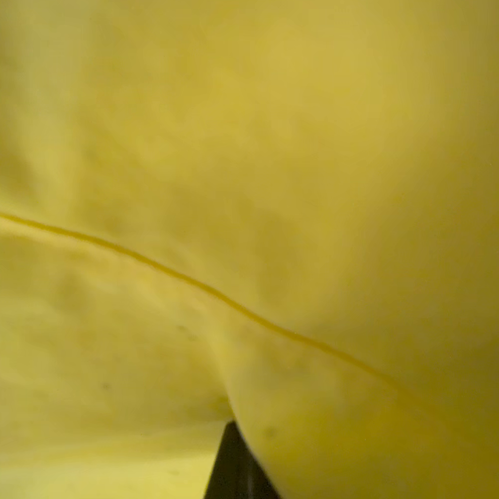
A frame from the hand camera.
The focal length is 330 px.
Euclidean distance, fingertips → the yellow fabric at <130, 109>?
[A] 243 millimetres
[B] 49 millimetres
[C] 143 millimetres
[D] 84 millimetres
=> D
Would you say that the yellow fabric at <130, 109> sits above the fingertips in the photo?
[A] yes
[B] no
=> A
